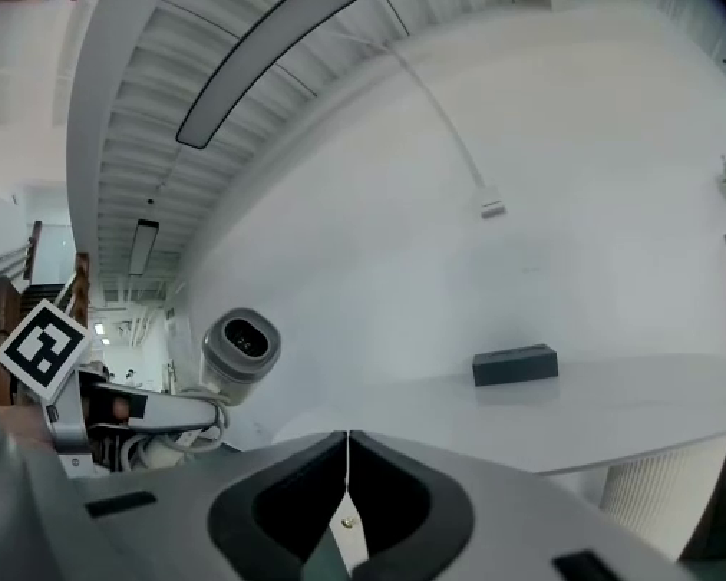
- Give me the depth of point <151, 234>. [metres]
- 1.59m
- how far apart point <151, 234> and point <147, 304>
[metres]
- 2.45m
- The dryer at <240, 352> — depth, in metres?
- 0.15m
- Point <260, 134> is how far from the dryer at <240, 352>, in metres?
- 1.97m
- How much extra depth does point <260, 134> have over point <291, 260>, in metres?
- 0.22m
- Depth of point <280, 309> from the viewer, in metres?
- 1.26m
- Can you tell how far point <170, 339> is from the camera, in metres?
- 2.63m
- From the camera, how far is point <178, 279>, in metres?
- 2.59m
